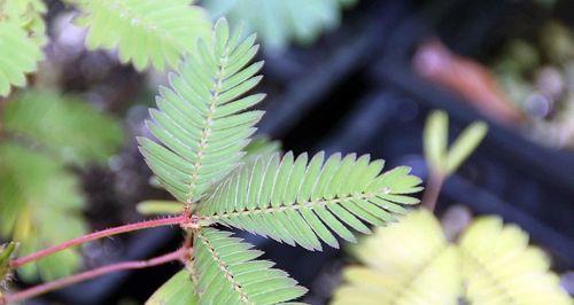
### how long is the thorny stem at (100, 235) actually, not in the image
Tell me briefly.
Best guess, 3.3 cm.

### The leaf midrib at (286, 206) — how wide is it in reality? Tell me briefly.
Maybe 0.1 cm.

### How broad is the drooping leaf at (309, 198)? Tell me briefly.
About 1.7 cm across.

